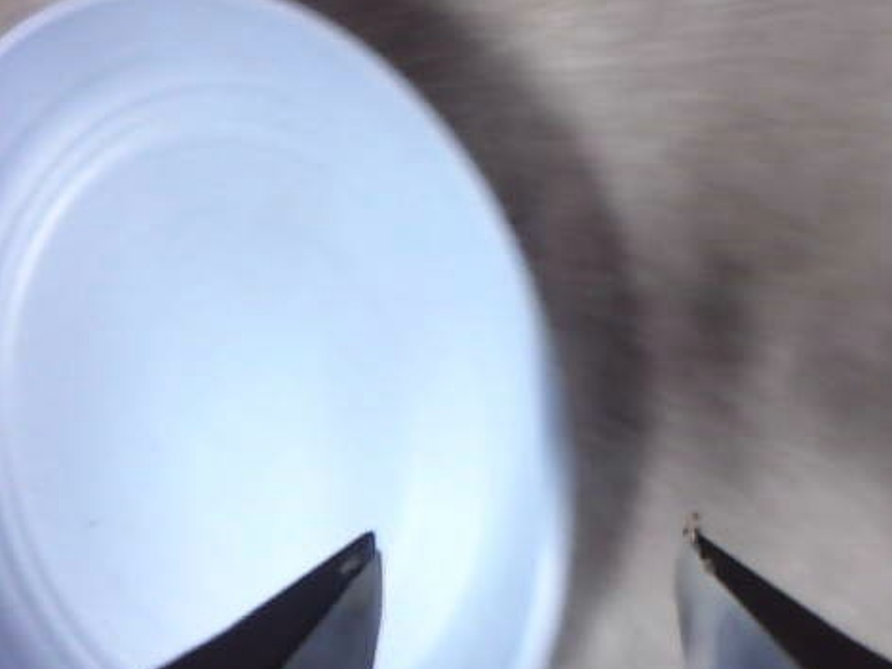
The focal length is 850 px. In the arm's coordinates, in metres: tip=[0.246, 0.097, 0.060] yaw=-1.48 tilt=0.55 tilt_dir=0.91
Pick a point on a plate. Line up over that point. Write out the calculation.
Plate: at (231, 325)
Spot straight below the gripper: (646, 534)
Error right in the image ≈ -0.101 m
Error up in the image ≈ 0.043 m
Image right, in the arm's axes = (cos(yaw), sin(yaw)) = (cos(-1.48), sin(-1.48)) = (0.091, -0.996)
Image up, in the arm's axes = (-sin(yaw), cos(yaw)) = (0.996, 0.091)
Move = error right × image right + error up × image up = -0.101 × (0.091, -0.996) + 0.043 × (0.996, 0.091) = (0.034, 0.105) m
Goal = tip + move = (0.246, 0.097) + (0.034, 0.105) = (0.280, 0.202) m
Distance to move = √(0.034² + 0.105²) = 0.110 m
Lined up to begin with (within 0.02 m)? 0.110 ≥ 0.02, so no
